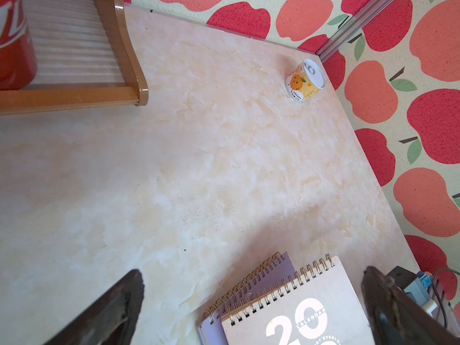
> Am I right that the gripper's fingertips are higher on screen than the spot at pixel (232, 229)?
No.
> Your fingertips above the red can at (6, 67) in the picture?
No.
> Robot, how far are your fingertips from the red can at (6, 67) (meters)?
0.259 m.
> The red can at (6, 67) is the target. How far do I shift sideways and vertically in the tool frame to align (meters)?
0.210 m to the left, 0.069 m up.
